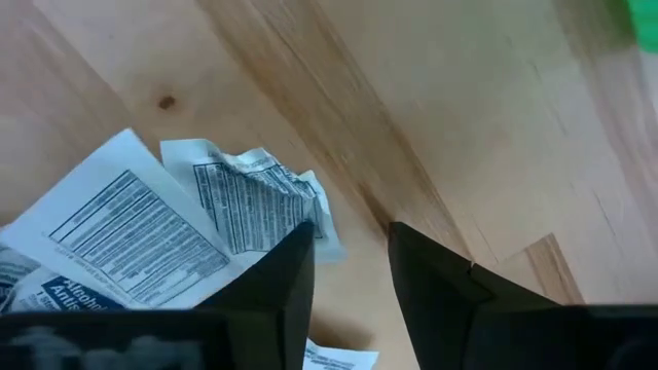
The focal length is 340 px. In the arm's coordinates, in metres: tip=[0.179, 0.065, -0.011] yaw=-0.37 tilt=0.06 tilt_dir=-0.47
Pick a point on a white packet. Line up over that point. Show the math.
White packet: pixel (257, 199)
Going straight down, the gripper lands at: (358, 233)
Offset right in the picture ≈ -0.032 m
Offset up in the picture ≈ 0.014 m
Picture right, in the arm's axes = (cos(yaw), sin(yaw)) = (cos(-0.37), sin(-0.37)) = (0.932, -0.362)
Picture up, in the arm's axes = (-sin(yaw), cos(yaw)) = (0.362, 0.932)
Move = offset right · picture right + offset up · picture up = -0.032 · (0.932, -0.362) + 0.014 · (0.362, 0.932) = (-0.025, 0.025) m
Goal = tip + move = (0.179, 0.065) + (-0.025, 0.025) = (0.154, 0.090) m
Distance to move = √((-0.025)² + 0.025²) = 0.035 m
Lined up before the move (within 0.02 m)? 0.035 ≥ 0.02, so no
